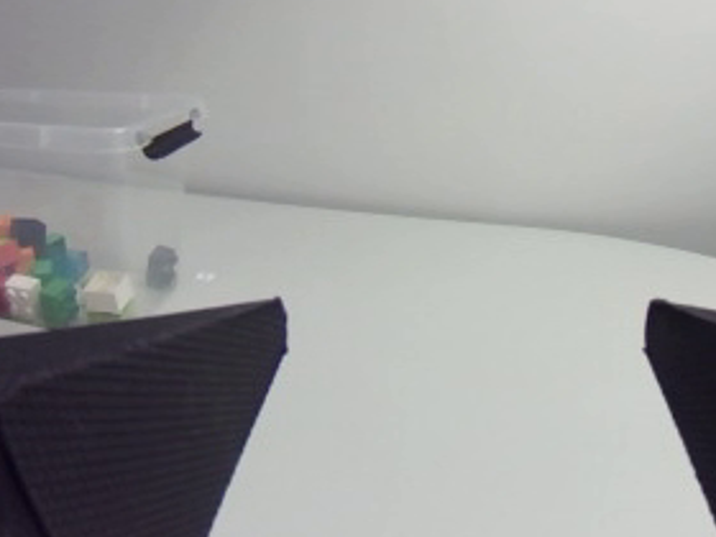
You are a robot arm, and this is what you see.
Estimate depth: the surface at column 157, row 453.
Looks like 3.0 in.
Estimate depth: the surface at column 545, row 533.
Looks like 11.4 in.
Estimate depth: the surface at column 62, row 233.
Looks like 16.2 in.
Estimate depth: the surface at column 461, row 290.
Looks like 23.0 in.
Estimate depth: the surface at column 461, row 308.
Looks like 21.5 in.
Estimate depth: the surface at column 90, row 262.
Looks like 16.5 in.
